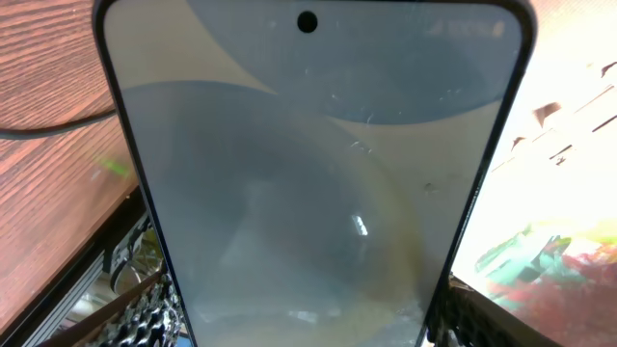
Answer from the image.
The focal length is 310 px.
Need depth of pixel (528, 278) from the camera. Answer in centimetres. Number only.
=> 127.2
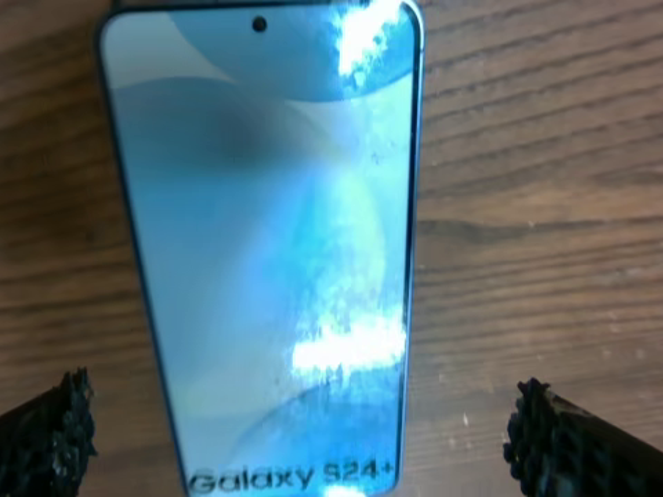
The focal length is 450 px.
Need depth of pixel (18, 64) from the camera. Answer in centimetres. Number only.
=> 10.4
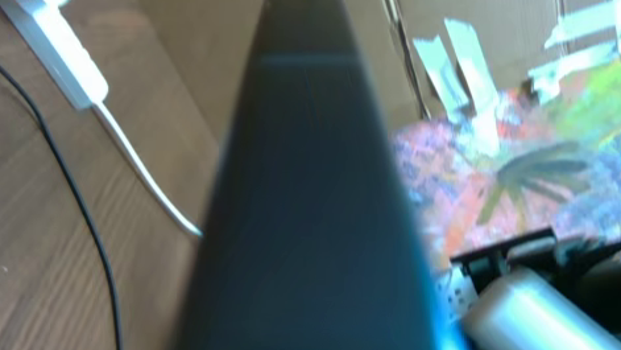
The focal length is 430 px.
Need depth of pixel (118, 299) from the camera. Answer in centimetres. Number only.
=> 43.0
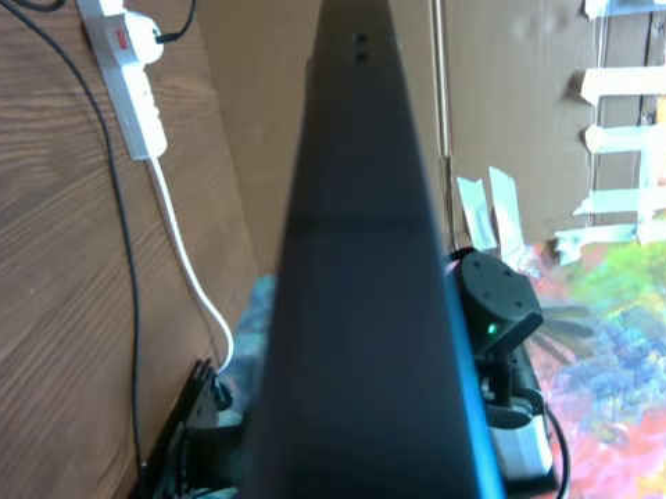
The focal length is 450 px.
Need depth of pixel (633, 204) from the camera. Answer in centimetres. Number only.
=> 97.0
